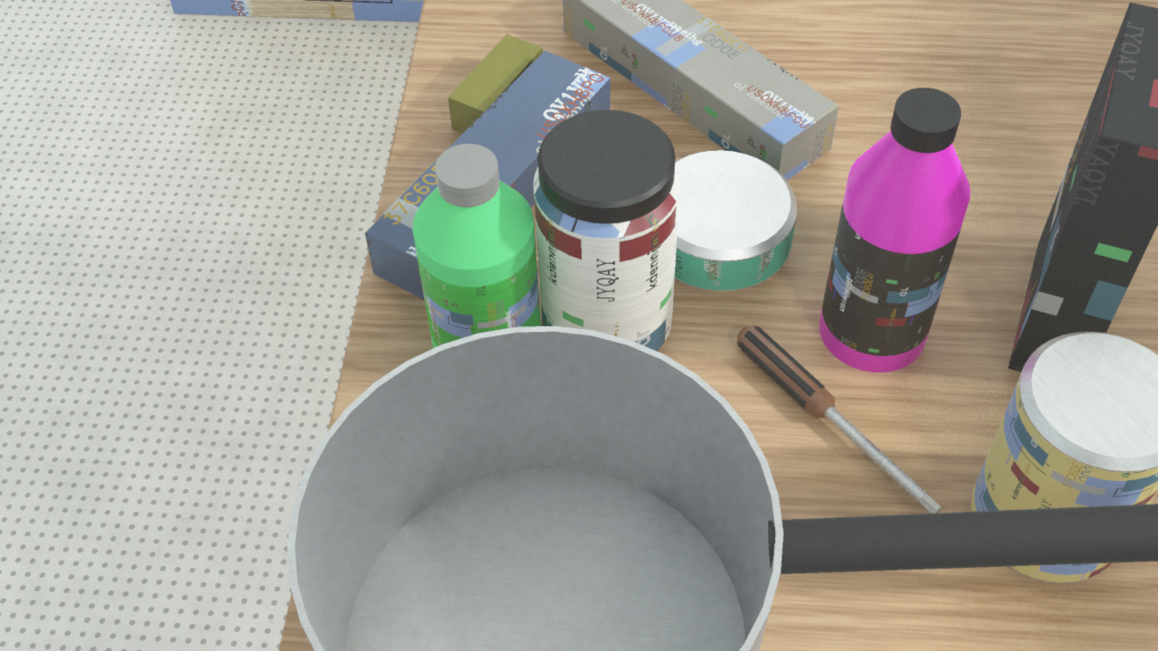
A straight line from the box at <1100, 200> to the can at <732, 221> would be 204 mm long.
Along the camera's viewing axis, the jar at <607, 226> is 641 mm out.
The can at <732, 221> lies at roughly 751 mm from the camera.
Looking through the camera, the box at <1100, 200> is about 617 mm away.
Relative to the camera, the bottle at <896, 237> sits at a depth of 643 mm.
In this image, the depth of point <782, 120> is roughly 795 mm.
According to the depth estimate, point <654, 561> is 657 mm from the camera.
